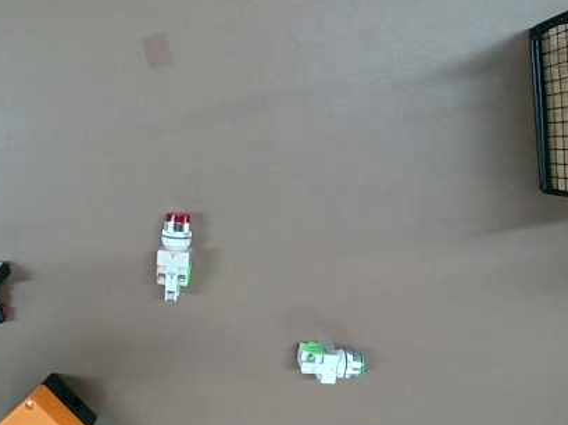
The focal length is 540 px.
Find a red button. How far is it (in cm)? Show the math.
Position in the image: (174, 256)
Endpoints: (174, 213), (174, 300)
Apparent size = 300 - 213 = 87 px
Real size ≈ 8.4 cm
Depth = focal length × real size / apparent size = 540 × 8.4 / 87 = 52.1 cm
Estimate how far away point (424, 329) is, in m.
0.550
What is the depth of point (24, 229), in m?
0.540
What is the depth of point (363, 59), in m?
0.505
